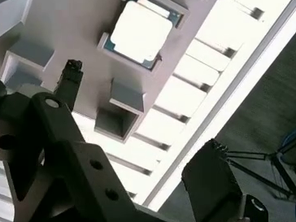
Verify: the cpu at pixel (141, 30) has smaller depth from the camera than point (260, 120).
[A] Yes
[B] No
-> A
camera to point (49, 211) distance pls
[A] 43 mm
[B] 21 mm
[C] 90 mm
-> C
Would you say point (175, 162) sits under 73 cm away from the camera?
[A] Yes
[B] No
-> A
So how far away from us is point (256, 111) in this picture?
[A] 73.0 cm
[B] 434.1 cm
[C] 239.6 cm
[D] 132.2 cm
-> D
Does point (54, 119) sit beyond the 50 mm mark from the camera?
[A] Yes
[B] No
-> A
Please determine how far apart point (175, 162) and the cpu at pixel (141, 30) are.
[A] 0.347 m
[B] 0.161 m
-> B
